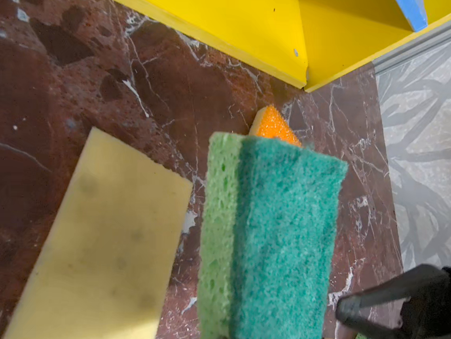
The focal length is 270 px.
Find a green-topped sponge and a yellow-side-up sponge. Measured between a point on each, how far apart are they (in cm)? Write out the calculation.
Green-topped sponge: pixel (269, 258), depth ≈ 9.8 cm
Yellow-side-up sponge: pixel (97, 266), depth ≈ 14.3 cm
Difference across the image ≈ 8.8 cm
Depth difference = 14.3 − 9.8 = 4.5 cm
Distance = √(difference across the image² + depth difference²) = √(8.8² + 4.5²) = 9.9 cm
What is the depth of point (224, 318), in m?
0.09
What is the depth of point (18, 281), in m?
0.14
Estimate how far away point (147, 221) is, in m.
0.17
